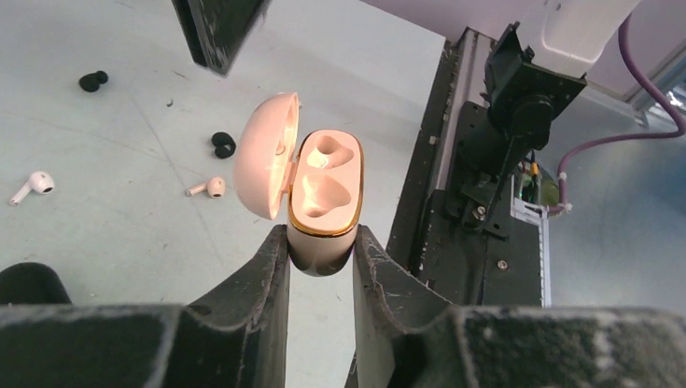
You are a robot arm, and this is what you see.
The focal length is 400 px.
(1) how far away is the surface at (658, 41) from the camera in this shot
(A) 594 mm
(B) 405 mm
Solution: (A)
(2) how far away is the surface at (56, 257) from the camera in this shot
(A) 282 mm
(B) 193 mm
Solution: (A)
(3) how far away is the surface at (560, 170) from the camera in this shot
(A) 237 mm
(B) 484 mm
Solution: (B)
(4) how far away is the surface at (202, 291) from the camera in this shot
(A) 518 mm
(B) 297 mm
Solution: (B)
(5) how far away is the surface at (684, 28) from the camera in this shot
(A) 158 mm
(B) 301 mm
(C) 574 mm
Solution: (C)
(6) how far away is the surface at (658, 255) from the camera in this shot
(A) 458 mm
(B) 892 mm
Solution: (A)
